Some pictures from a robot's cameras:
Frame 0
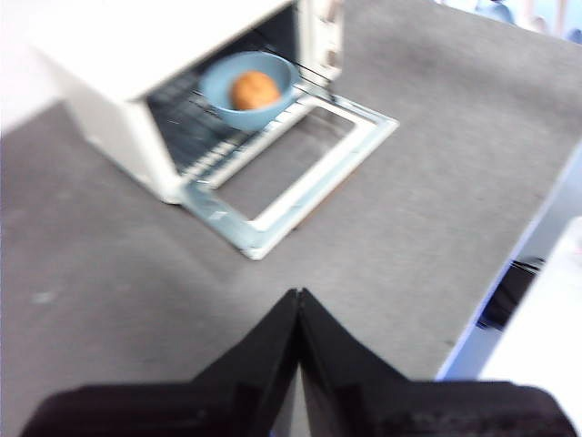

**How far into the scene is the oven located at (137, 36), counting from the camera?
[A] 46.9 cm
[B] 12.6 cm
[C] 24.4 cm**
[A] 46.9 cm

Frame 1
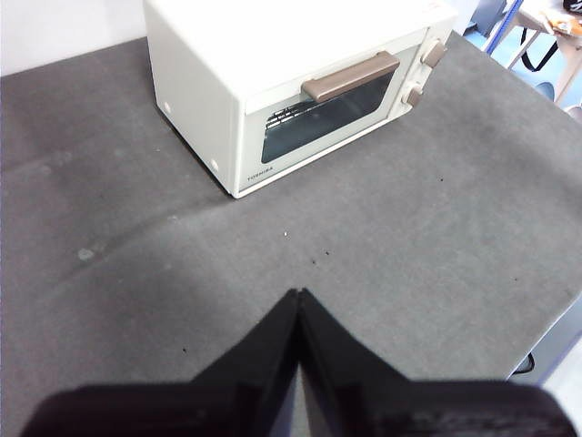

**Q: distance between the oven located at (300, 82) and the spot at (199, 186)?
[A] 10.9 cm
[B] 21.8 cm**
[B] 21.8 cm

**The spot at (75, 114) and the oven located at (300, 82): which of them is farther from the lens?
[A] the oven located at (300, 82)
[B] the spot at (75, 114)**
[B] the spot at (75, 114)

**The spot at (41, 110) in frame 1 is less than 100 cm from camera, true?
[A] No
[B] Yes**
[B] Yes

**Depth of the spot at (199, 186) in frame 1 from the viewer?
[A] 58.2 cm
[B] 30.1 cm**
[A] 58.2 cm

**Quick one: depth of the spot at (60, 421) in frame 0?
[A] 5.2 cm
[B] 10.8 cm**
[A] 5.2 cm

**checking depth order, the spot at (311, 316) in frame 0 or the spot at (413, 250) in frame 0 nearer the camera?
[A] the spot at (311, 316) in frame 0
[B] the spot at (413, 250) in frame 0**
[A] the spot at (311, 316) in frame 0

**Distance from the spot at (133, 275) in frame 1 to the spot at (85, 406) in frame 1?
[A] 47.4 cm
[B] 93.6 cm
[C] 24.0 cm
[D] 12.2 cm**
[A] 47.4 cm

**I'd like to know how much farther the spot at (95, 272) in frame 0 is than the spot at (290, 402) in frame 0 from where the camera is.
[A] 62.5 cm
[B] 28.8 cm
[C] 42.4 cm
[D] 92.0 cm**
[C] 42.4 cm

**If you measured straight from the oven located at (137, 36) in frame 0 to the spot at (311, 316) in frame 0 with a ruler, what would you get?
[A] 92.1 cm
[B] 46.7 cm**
[B] 46.7 cm

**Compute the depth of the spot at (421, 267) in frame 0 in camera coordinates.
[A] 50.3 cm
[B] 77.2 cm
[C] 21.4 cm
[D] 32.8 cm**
[A] 50.3 cm

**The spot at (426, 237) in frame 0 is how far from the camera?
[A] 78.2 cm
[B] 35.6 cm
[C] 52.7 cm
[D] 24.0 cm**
[C] 52.7 cm

